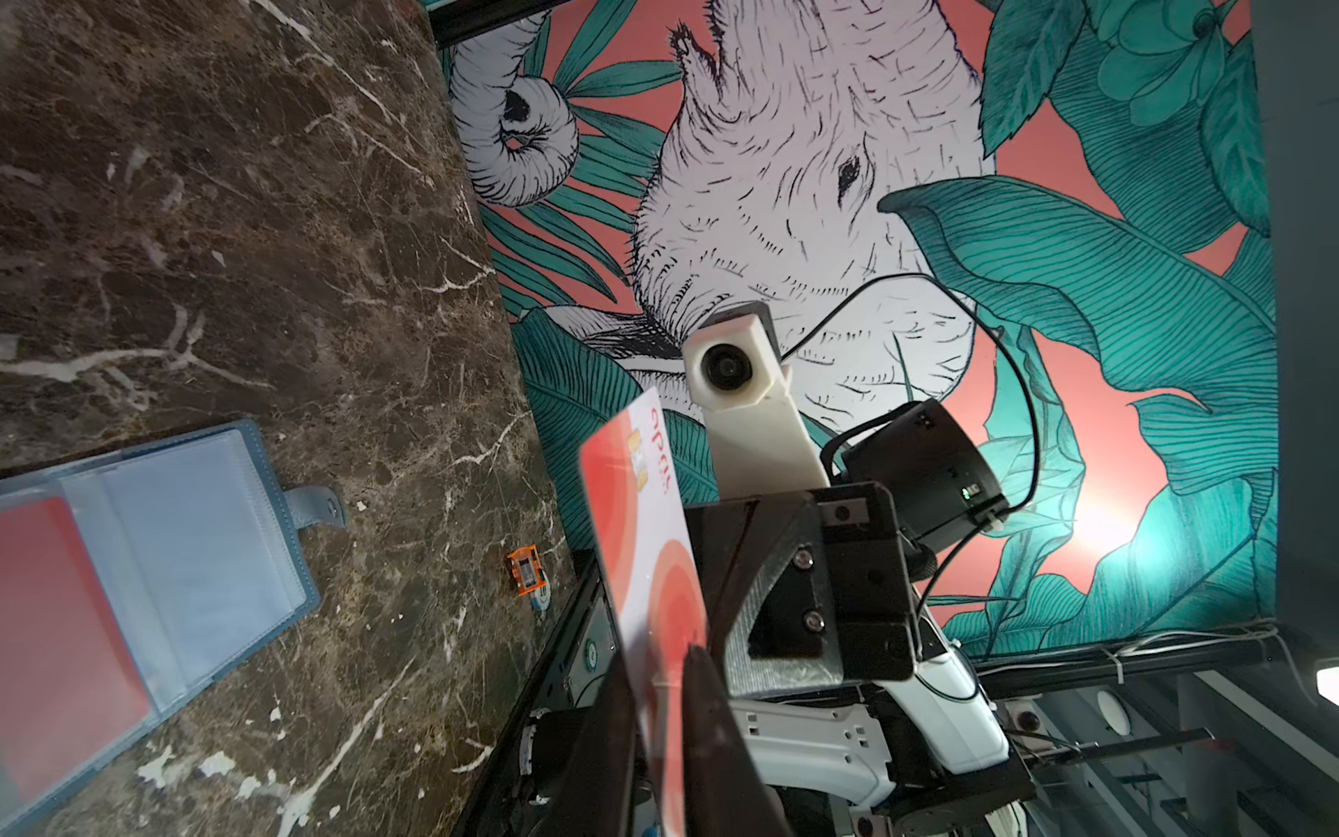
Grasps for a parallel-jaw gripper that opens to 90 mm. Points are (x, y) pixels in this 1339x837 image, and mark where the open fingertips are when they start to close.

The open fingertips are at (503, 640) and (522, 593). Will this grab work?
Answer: No

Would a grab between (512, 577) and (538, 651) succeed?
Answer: No

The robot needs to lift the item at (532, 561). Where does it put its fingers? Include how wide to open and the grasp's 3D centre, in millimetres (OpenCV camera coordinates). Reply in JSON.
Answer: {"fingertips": [[511, 536], [525, 607]], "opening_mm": 70, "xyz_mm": [-143, 164, 491]}

